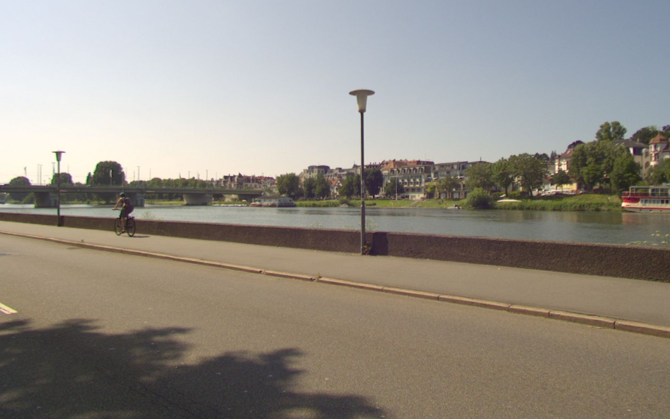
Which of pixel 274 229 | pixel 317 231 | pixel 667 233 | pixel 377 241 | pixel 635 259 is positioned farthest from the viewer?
pixel 274 229

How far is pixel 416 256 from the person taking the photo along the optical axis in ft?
36.3

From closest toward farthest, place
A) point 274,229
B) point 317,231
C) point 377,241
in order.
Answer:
1. point 377,241
2. point 317,231
3. point 274,229

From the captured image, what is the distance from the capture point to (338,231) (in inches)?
498

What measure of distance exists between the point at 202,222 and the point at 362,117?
10.2 m

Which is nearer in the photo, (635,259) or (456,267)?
(635,259)

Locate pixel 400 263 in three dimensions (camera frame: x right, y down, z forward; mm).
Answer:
(1419, 1125, 10469)

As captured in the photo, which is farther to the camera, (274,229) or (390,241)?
(274,229)

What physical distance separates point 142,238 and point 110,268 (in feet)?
24.6

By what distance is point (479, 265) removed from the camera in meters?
9.93

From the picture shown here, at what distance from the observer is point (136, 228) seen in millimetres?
18507

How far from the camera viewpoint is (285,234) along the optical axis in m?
14.1

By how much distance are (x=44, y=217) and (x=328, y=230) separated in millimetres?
22381

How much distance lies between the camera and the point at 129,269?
11065 millimetres

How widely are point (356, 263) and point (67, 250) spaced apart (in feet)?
35.9

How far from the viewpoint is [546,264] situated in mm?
9103

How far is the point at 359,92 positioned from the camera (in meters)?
11.8

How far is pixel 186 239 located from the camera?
58.2 feet

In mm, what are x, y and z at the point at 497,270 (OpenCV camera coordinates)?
(3061, 1106, 9139)

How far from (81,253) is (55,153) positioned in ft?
46.6

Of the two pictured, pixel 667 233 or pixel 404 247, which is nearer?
pixel 667 233

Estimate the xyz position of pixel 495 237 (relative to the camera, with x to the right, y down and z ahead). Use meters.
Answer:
(3.30, 0.55, 9.95)

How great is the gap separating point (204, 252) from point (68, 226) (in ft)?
52.3
